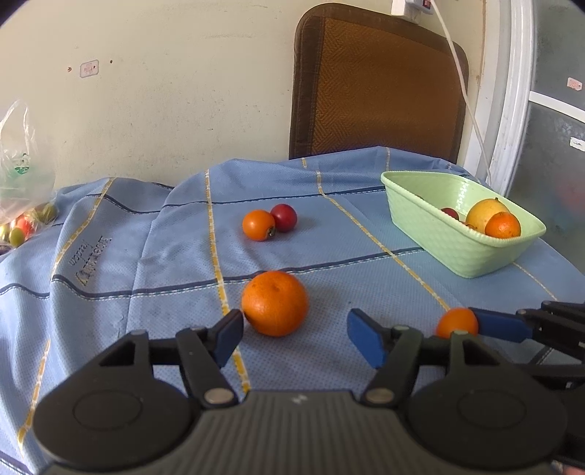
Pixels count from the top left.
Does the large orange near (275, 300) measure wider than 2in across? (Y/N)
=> N
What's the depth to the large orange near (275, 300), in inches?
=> 5.8in or so.
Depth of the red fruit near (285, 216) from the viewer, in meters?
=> Somewhere near 0.259m.
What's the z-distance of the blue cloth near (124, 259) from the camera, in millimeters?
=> Close to 209mm.
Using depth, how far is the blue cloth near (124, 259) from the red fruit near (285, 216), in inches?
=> ~6.2in
